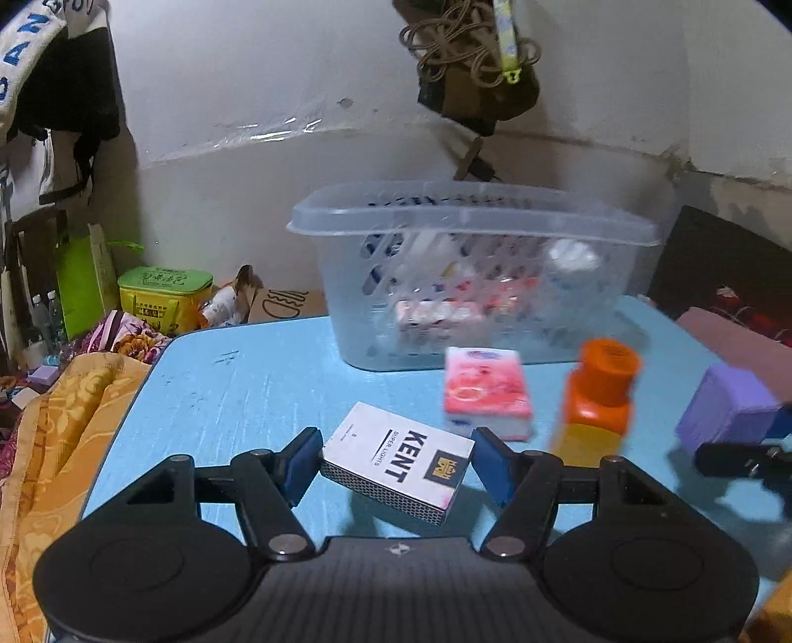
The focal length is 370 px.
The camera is 166 mm above the table.
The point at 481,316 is 48 mm above the table.
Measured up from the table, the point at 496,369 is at 29 mm.
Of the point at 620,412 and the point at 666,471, the point at 666,471 is lower.
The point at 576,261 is 95 mm above the table.
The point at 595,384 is 71 mm above the table.
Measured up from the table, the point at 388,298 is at 65 mm.
